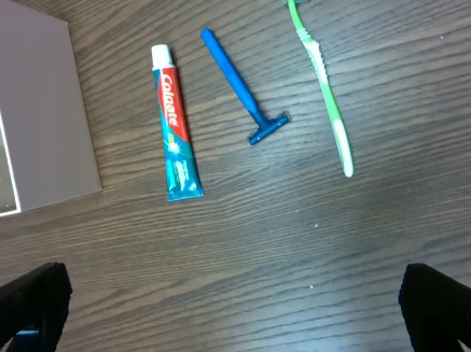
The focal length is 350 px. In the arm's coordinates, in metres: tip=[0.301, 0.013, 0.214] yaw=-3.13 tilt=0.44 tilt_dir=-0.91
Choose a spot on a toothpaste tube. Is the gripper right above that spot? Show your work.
Toothpaste tube: at (185, 188)
Going straight down, the gripper lands at: (301, 176)
Offset right in the picture ≈ -0.106 m
Offset up in the picture ≈ -0.016 m
Picture right, in the arm's axes = (cos(yaw), sin(yaw)) = (cos(-3.13), sin(-3.13)) = (-1.000, -0.012)
Picture up, in the arm's axes = (-sin(yaw), cos(yaw)) = (0.012, -1.000)
Move = offset right · picture right + offset up · picture up = -0.106 · (-1.000, -0.012) + (-0.016) · (0.012, -1.000) = (0.106, 0.017) m
Target = tip + move = (0.301, 0.013) + (0.106, 0.017) = (0.407, 0.030) m
Length of the move = √(0.106² + 0.017²) = 0.107 m
Lined up (within 0.02 m)? 0.107 ≥ 0.02, so no
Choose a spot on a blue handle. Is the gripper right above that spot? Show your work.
Blue handle: at (212, 44)
Going straight down, the gripper lands at: (301, 176)
Offset right in the picture ≈ -0.081 m
Offset up in the picture ≈ 0.117 m
Picture right, in the arm's axes = (cos(yaw), sin(yaw)) = (cos(-3.13), sin(-3.13)) = (-1.000, -0.012)
Picture up, in the arm's axes = (-sin(yaw), cos(yaw)) = (0.012, -1.000)
Move = offset right · picture right + offset up · picture up = -0.081 · (-1.000, -0.012) + 0.117 · (0.012, -1.000) = (0.082, -0.116) m
Target = tip + move = (0.301, 0.013) + (0.082, -0.116) = (0.383, -0.103) m
Length of the move = √(0.082² + (-0.116)²) = 0.142 m
Lined up (within 0.02 m)? 0.142 ≥ 0.02, so no
